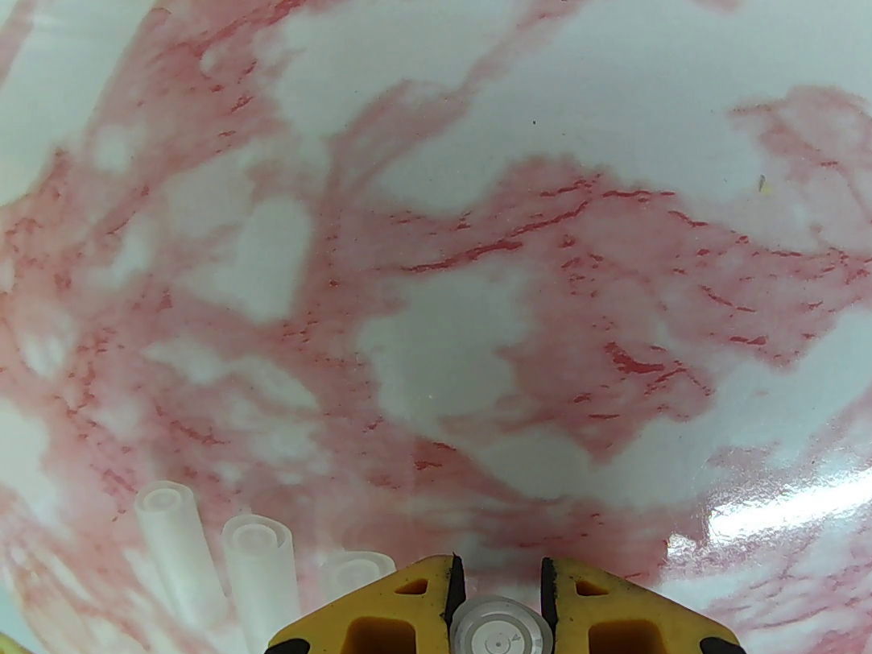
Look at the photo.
- Say whether the translucent cap at (502, 643) is less than 1 centimeter from the pincer tips.
A) No
B) Yes
- A
